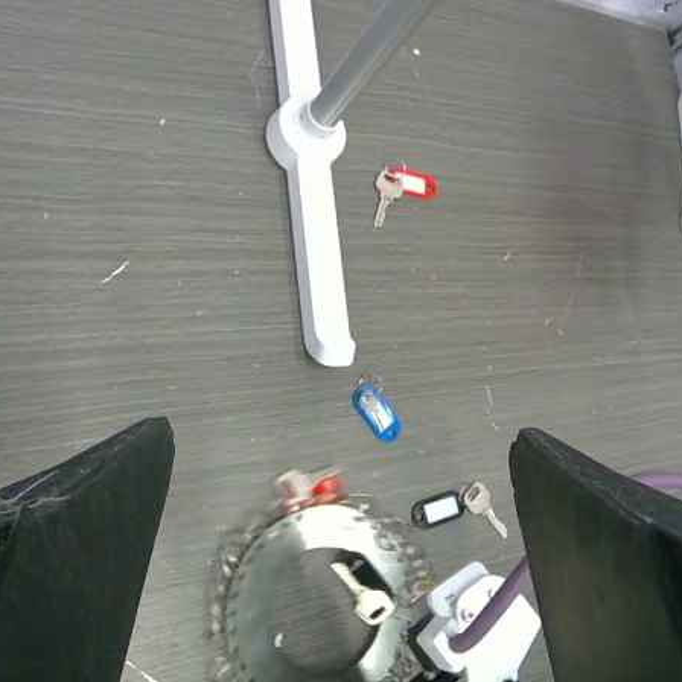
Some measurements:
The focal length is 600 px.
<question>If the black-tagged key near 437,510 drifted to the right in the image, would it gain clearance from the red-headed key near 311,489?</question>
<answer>yes</answer>
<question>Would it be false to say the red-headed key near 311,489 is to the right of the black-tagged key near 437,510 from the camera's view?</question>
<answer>yes</answer>
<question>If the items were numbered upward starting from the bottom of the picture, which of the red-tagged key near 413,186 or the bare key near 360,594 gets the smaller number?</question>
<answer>the bare key</answer>
